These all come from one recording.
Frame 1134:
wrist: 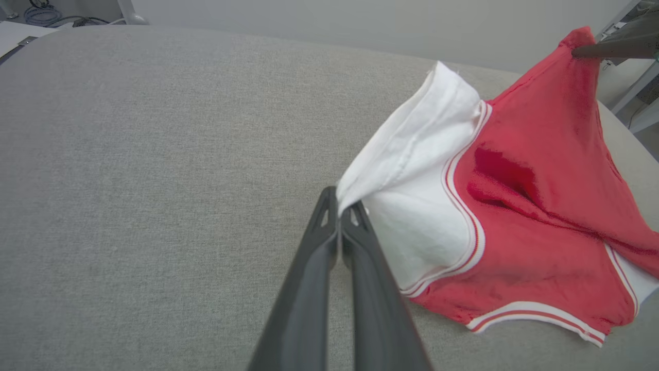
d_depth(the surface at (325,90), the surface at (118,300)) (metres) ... 0.151
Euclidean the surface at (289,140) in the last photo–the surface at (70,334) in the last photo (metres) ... 0.226
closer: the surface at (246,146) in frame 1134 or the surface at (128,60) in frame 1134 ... surface at (246,146) in frame 1134
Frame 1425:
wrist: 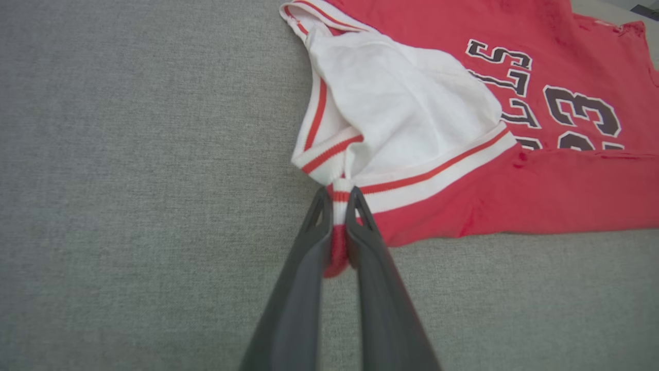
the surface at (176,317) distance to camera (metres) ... 0.125
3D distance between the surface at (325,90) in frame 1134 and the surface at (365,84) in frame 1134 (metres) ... 0.062
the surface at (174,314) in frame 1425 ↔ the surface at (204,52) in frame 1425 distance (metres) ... 0.162
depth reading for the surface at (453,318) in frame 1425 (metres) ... 0.148
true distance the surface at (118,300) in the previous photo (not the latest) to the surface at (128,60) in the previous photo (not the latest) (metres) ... 0.277
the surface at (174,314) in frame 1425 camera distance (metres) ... 0.125
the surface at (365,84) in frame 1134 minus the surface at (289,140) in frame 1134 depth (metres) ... 0.081
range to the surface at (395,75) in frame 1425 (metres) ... 0.140
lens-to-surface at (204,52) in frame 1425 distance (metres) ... 0.170
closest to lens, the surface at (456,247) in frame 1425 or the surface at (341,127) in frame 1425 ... surface at (341,127) in frame 1425
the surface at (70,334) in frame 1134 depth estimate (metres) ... 0.157
